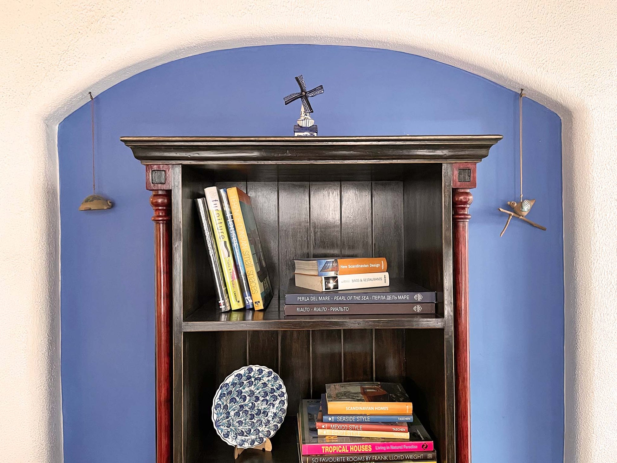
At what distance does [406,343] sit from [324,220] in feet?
1.49

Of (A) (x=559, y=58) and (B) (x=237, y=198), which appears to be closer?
(B) (x=237, y=198)

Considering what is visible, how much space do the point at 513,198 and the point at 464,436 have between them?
779 millimetres

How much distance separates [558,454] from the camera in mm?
1376

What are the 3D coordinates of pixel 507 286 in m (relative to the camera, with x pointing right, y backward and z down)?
(0.65, -1.39, 0.18)

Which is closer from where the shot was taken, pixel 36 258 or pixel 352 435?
pixel 352 435

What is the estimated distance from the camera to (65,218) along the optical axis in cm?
138

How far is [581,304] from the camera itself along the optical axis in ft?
4.29

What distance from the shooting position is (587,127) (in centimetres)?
130

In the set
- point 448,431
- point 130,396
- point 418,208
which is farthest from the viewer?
point 130,396

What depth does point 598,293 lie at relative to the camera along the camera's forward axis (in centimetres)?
129

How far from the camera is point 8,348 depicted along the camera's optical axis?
128cm

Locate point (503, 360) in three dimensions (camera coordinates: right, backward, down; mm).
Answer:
(635, -1386, 422)

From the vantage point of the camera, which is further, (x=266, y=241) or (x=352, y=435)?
(x=266, y=241)

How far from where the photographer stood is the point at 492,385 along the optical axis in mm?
1384

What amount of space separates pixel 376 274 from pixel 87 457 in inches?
43.7

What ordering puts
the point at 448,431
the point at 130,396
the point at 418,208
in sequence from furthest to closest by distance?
1. the point at 130,396
2. the point at 418,208
3. the point at 448,431

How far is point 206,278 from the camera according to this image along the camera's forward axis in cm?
121

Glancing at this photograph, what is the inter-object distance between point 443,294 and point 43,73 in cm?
134

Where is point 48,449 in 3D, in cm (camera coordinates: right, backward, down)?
(-79, -130, 67)

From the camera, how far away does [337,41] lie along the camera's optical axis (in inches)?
54.0

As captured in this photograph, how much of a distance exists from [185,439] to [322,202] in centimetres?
75

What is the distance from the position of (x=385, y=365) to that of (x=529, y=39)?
3.64ft
